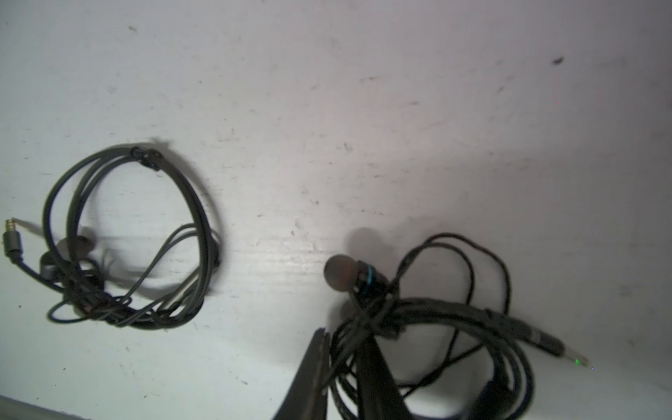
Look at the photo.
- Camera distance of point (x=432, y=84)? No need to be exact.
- Point (x=432, y=84) has a depth from the camera of 7 cm.
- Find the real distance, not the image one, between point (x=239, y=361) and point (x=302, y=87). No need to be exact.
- As the crow flies, point (x=239, y=361) to point (x=302, y=87) is 12 cm.
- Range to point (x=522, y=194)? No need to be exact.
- The depth of point (x=522, y=194) is 8 cm.
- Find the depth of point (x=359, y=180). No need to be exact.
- Point (x=359, y=180) lies at roughly 9 cm from the camera.
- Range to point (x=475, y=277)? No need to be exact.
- From the lens, point (x=475, y=277) is about 8 cm away.
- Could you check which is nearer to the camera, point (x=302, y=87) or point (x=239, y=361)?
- In the comparison between point (x=302, y=87) and point (x=239, y=361), the closer to the camera is point (x=302, y=87).
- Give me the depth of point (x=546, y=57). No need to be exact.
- The distance from the camera to point (x=546, y=57) is 7 cm.
